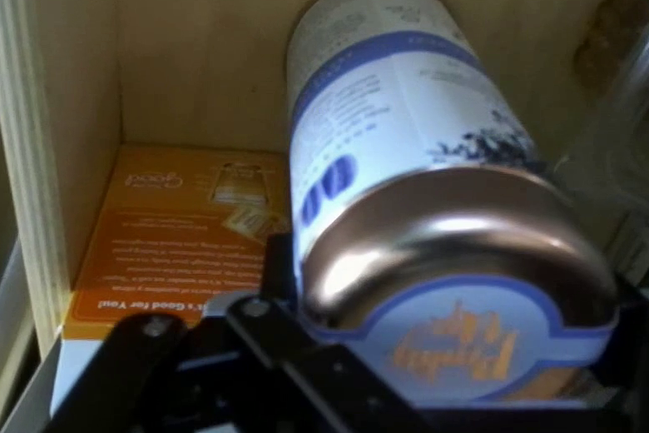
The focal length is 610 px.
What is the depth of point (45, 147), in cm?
15.0
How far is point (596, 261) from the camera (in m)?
0.119
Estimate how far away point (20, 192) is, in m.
0.158
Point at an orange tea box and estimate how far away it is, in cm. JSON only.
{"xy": [195, 207], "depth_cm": 22.0}
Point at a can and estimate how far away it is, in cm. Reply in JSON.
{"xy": [457, 280], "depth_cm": 11.5}
